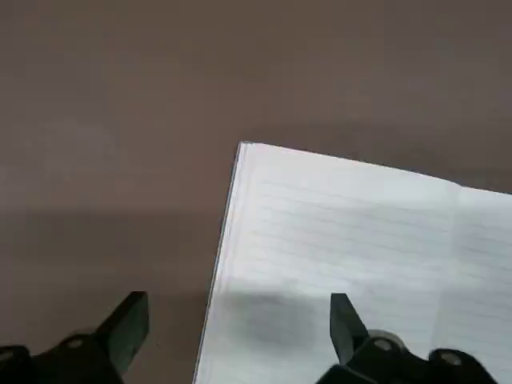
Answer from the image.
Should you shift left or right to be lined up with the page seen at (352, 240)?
The answer is right.

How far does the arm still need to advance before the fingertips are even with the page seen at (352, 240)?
Looks like 0.044 m.

